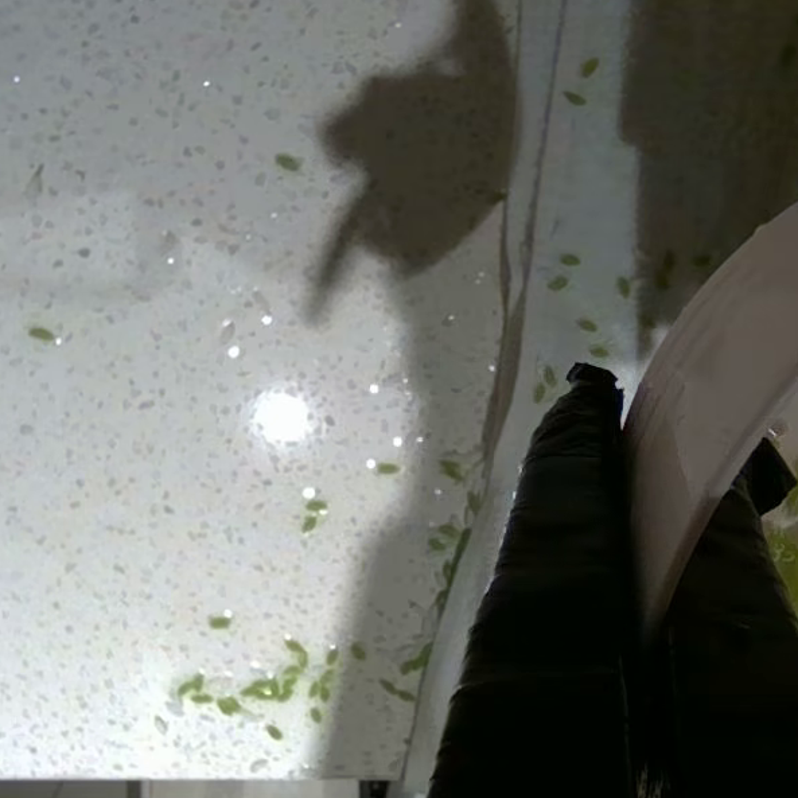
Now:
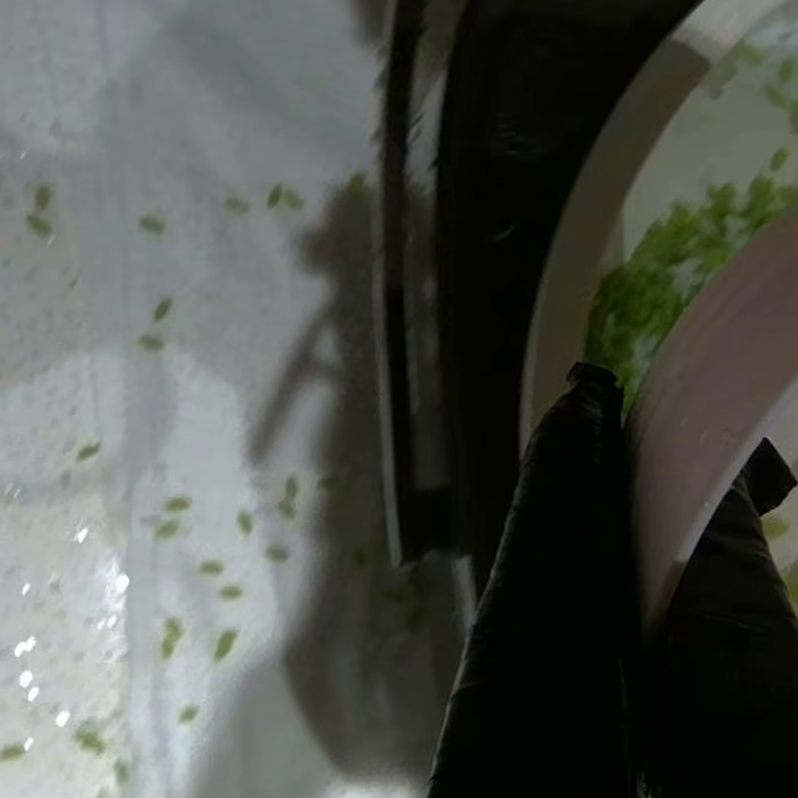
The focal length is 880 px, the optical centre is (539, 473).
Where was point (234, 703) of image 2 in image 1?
hidden
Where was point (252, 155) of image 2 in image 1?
out of view
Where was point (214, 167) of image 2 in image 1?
out of view
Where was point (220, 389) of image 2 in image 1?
[623, 155]
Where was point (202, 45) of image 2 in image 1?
out of view
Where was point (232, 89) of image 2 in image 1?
out of view
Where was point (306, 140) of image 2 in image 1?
out of view
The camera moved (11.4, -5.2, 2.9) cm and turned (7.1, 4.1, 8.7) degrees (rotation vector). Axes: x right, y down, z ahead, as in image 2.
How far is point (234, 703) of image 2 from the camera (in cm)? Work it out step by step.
Same point in image 1: hidden, so can't triangulate
Estimated depth ≈ 34.5 cm
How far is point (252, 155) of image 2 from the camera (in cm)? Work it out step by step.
Same point in image 1: out of view, so can't triangulate
Estimated depth ≈ 32.8 cm
